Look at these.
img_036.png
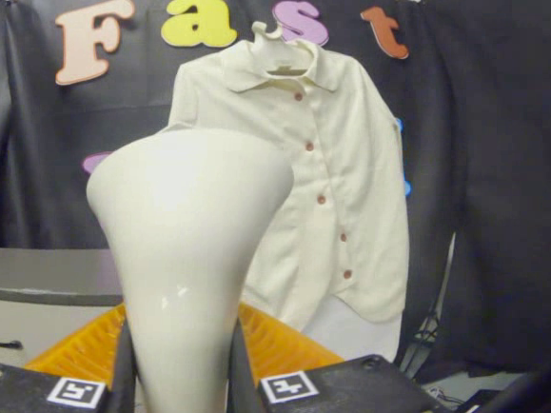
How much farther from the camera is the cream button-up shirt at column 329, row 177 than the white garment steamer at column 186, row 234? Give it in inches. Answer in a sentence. The gap is 14.2 inches.
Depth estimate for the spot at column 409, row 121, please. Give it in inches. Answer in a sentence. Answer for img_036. It's about 38.3 inches away.
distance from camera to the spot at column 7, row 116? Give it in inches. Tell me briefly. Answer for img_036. Roughly 21.2 inches from the viewpoint.
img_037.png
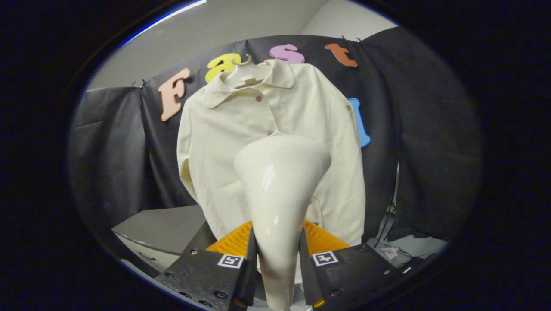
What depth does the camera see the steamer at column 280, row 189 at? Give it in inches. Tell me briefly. Estimated at 4.2 inches.
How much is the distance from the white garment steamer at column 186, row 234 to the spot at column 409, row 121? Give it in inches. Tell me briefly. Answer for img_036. Estimated: 41.6 inches.
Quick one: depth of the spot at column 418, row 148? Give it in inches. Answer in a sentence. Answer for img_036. It's roughly 38.6 inches from the lens.
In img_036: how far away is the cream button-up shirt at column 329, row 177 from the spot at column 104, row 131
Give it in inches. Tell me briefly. Just about 21.8 inches.
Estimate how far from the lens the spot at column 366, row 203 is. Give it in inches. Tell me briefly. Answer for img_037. About 26.4 inches.
